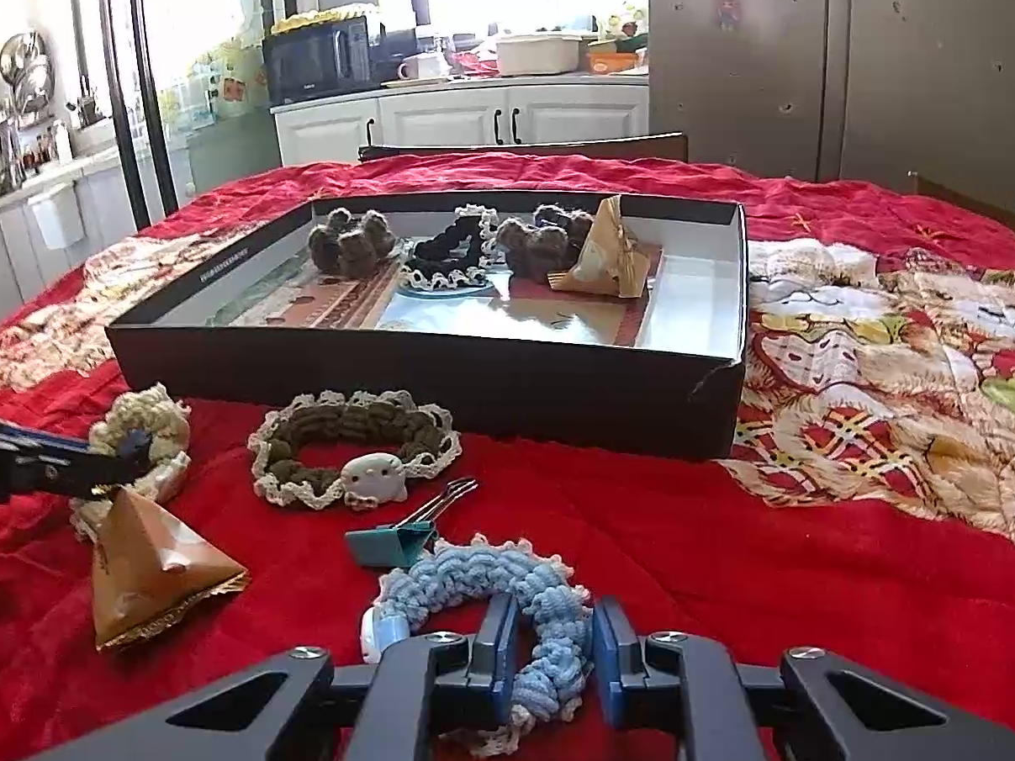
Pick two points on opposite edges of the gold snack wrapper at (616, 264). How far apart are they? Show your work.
Actual span ≈ 3.9 cm
Endpoints: (585, 242), (645, 285)
Span in pixels = √((645 − 585)² + (285 − 242)²) = 74 px
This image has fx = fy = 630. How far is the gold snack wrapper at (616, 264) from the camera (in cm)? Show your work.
Depth = focal length × actual span ÷ span in pixels = 630 × 3.9 ÷ 74 = 33.2 cm
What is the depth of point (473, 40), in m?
1.82
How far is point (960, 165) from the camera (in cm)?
109.0
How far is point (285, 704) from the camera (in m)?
0.07
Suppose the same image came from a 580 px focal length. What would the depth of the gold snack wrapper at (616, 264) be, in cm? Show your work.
Depth = focal length × actual span ÷ span in pixels = 580 × 3.9 ÷ 74 = 30.6 cm
